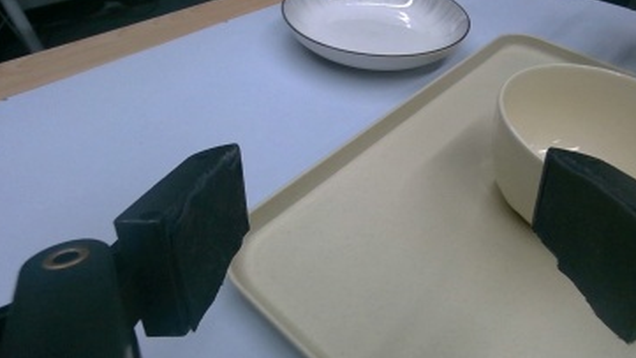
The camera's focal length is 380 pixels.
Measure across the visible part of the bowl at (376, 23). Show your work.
Actual size ≈ 17.3 cm
Opposite edges: (288, 23), (469, 23)
Size in pixels = 469 - 288 = 181 px
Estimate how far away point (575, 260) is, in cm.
8.6
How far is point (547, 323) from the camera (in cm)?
19.6
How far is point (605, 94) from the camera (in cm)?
24.9
